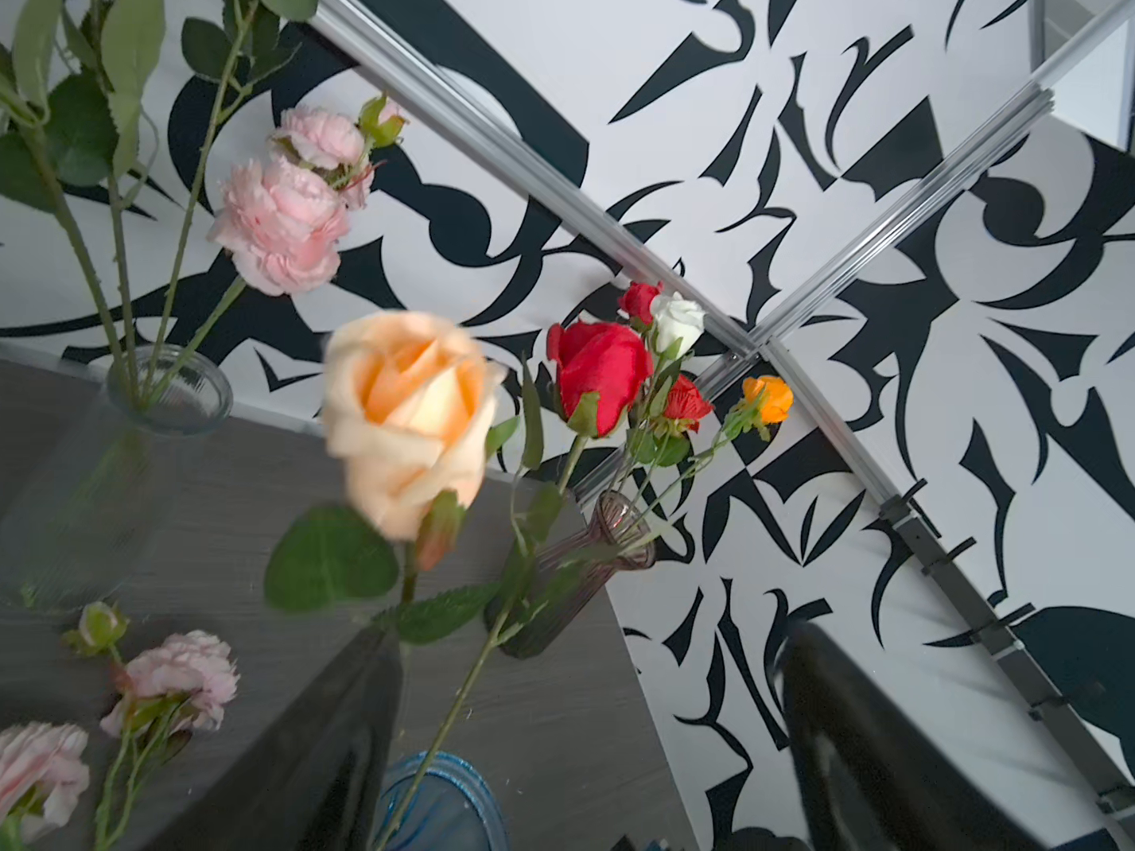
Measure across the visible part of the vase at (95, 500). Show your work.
Actual size ≈ 20.8 cm
Edge pixels: (25, 607), (194, 353)
Size in pixels = √((194 − 25)² + (607 − 353)²) = 305 px
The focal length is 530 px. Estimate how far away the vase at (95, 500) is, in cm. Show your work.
Depth = focal length × actual size / size in pixels = 530 × 20.8 / 305 = 36.1 cm
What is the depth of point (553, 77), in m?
0.517
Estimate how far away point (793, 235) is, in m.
0.794
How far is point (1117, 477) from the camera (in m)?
0.600
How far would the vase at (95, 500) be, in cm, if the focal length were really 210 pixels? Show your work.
Depth = focal length × actual size / size in pixels = 210 × 20.8 / 305 = 14.3 cm
